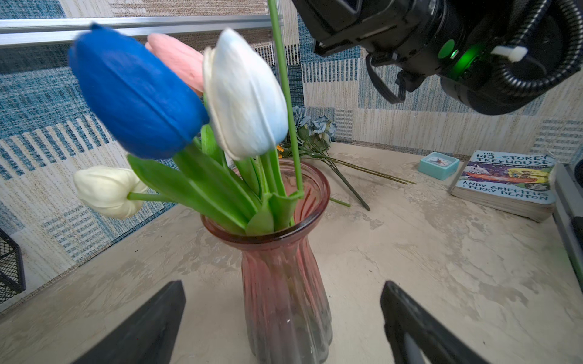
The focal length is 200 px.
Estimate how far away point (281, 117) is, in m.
0.080
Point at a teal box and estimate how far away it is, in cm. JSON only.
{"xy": [434, 166], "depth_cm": 48.7}
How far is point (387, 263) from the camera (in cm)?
33.0
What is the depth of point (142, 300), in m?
0.338
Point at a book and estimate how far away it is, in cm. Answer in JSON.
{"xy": [502, 181], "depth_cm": 40.9}
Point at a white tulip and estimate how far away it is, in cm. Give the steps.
Pixel: (243, 95)
Endpoints: (206, 100), (278, 83)
Size in the image = sqrt((278 - 206)**2 + (100 - 83)**2) = 74 px
True size ~ 2.7 cm
Distance = focal length * true size / size in the image = 200 * 2.7 / 74 = 7.3 cm
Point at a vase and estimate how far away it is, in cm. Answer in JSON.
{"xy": [288, 317], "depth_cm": 18.3}
